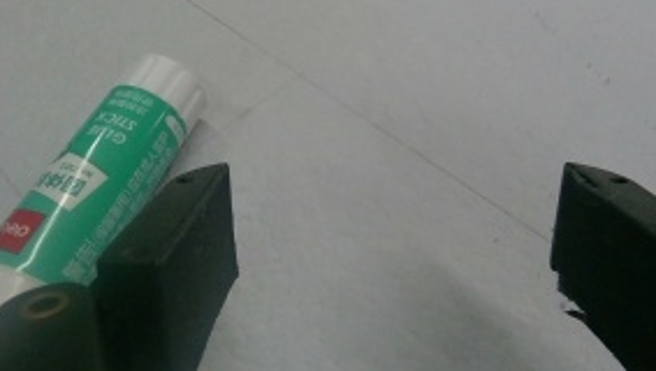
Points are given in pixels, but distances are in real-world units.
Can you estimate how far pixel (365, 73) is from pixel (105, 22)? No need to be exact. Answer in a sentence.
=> From pixel (105, 22) to pixel (365, 73) it is 0.11 m.
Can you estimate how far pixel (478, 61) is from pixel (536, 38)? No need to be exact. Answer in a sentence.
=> From pixel (536, 38) to pixel (478, 61) it is 0.03 m.
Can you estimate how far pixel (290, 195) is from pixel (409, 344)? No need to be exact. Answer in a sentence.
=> From pixel (409, 344) to pixel (290, 195) it is 0.05 m.
